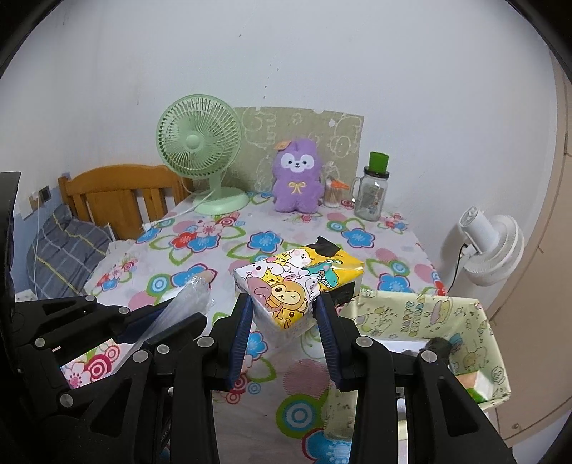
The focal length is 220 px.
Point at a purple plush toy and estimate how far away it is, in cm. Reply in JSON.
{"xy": [296, 168], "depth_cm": 57.6}
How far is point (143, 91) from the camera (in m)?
0.534
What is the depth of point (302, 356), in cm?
26.5
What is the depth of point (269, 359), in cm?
26.0
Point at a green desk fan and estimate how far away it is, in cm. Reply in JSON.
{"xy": [199, 134], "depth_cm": 42.3}
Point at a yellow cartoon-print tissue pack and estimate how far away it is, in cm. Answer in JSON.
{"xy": [282, 284], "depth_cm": 12.2}
